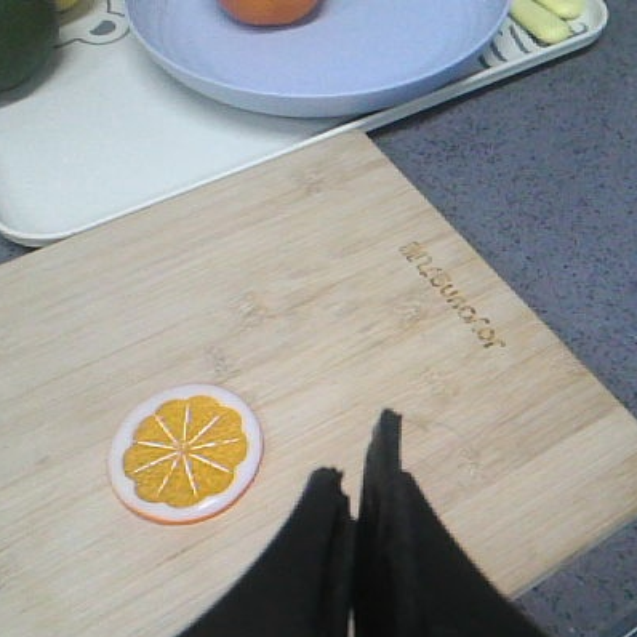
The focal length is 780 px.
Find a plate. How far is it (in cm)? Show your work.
Location: (359, 56)
Endpoints: (154, 58), (474, 58)
Size in pixels = 474 - 154 = 320 px
Physical size: about 17.8 cm
Depth = focal length * physical size / size in pixels = 780 * 17.8 / 320 = 43.4 cm
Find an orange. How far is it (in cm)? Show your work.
Location: (184, 456)
Endpoints: (109, 453), (260, 453)
Size in pixels = 260 - 109 = 151 px
Physical size: about 5.7 cm
Depth = focal length * physical size / size in pixels = 780 * 5.7 / 151 = 29.4 cm
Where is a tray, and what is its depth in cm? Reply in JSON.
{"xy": [109, 136], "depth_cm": 43.5}
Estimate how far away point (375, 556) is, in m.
0.105
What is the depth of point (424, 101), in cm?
43.8
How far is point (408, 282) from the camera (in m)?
0.355
